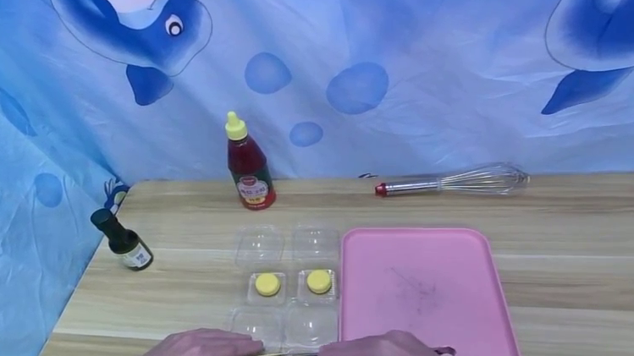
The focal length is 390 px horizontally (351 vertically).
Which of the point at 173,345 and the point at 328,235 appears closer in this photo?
the point at 173,345

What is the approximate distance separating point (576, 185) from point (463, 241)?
0.241 metres

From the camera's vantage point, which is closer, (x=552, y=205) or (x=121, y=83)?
(x=121, y=83)

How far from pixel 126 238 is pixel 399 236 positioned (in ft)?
1.416

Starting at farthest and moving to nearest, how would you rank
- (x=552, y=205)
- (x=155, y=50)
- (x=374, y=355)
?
1. (x=552, y=205)
2. (x=155, y=50)
3. (x=374, y=355)

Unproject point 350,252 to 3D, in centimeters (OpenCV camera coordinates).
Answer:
(5.2, 13.2, 61.9)

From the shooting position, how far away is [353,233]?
0.647 meters

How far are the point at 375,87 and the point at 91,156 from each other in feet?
1.740

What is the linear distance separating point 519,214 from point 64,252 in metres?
0.747

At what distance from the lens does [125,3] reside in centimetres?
47.9

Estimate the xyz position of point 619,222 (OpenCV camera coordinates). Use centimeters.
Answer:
(45.3, 7.6, 62.9)

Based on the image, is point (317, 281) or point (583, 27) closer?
point (583, 27)

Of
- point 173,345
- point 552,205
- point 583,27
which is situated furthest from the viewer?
point 552,205

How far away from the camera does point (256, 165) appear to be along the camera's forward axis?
0.645 metres

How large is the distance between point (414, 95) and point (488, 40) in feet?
0.398

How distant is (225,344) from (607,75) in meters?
0.610

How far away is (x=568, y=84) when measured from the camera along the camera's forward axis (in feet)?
1.810

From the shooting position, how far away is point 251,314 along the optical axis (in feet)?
1.825

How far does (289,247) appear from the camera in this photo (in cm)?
64.2

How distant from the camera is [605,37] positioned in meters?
0.495

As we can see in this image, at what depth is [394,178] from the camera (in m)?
0.755

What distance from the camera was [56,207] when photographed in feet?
1.938

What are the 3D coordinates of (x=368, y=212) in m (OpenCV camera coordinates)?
(0.088, 0.068, 0.688)
